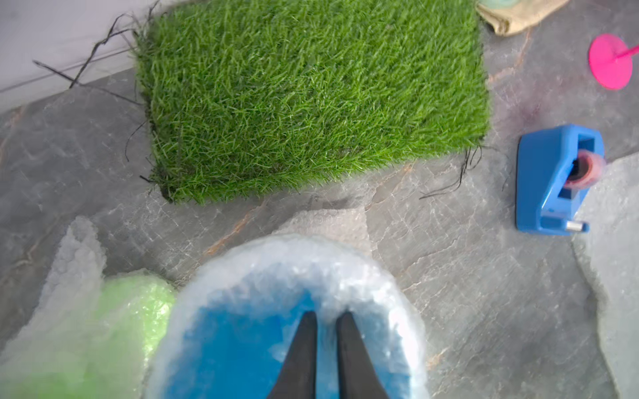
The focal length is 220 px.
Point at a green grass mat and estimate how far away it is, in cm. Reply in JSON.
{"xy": [311, 96], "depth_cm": 21.2}
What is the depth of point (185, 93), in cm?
18.8
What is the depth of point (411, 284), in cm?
25.9
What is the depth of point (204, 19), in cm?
19.4
